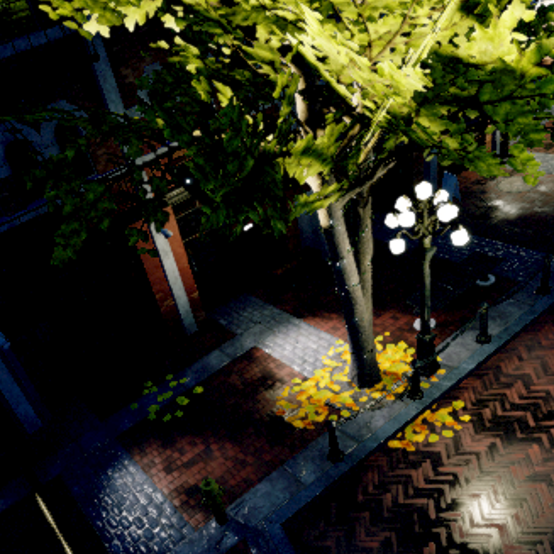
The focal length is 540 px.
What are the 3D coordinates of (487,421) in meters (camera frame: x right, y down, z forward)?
(3.56, 2.54, 9.41)

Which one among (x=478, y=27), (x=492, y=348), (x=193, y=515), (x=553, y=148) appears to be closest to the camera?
(x=478, y=27)

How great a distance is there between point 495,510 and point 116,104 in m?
9.49

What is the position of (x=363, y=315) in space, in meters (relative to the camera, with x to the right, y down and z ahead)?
(1.46, 0.76, 9.61)

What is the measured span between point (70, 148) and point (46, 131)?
392cm

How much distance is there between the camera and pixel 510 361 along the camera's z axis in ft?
34.7

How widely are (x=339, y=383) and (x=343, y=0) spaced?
23.2ft

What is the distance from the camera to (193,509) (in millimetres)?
8552

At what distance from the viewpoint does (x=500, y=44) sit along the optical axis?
536 centimetres

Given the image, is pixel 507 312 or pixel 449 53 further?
pixel 507 312

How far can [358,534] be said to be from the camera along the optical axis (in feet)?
25.7

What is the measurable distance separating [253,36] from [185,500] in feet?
22.8

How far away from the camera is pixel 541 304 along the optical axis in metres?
11.7

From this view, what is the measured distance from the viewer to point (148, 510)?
8630 millimetres

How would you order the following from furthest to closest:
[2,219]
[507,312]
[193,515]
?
[507,312], [2,219], [193,515]

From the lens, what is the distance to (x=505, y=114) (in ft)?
18.9

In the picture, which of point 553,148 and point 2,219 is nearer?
point 2,219

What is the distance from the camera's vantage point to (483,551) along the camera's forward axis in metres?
7.36

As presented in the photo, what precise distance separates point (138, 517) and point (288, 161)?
20.6ft

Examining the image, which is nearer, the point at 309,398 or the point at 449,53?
the point at 449,53

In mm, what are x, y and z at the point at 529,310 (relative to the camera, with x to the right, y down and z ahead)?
(5019, 810, 11556)

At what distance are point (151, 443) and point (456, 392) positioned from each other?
5829 millimetres

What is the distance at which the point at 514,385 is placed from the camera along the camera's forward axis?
10.0m
